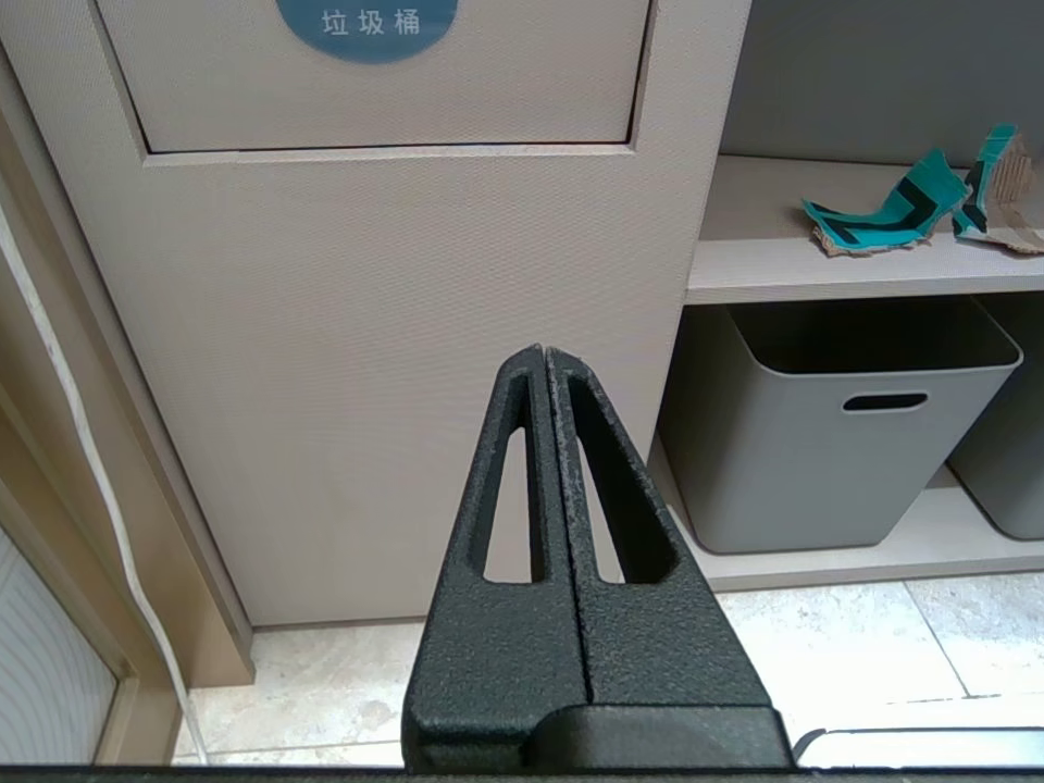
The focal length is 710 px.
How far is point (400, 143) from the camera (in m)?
0.441
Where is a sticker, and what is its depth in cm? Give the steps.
Location: (364, 30)
Opposite edges: (294, 32), (446, 32)
Apparent size = 446 - 294 = 152 px
Real size ≈ 8.4 cm
Distance = focal length · real size / apparent size = 710 · 8.4 / 152 = 39.2 cm
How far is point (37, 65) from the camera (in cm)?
37.8
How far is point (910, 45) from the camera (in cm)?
60.3
